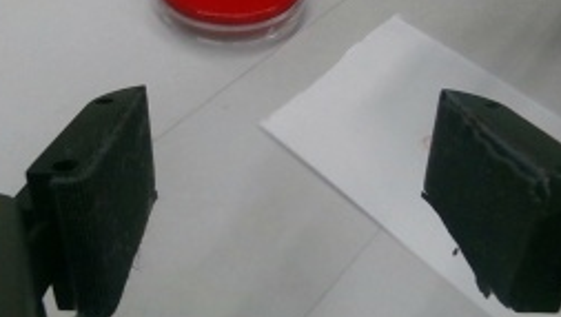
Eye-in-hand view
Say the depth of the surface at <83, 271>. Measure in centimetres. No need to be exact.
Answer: 8 centimetres
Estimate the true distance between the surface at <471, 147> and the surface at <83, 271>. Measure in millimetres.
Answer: 73 millimetres
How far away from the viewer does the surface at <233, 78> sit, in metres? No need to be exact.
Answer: 0.22 metres
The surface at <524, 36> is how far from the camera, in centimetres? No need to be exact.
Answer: 26 centimetres
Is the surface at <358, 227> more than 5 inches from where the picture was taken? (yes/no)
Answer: yes
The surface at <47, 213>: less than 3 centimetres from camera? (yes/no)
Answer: no
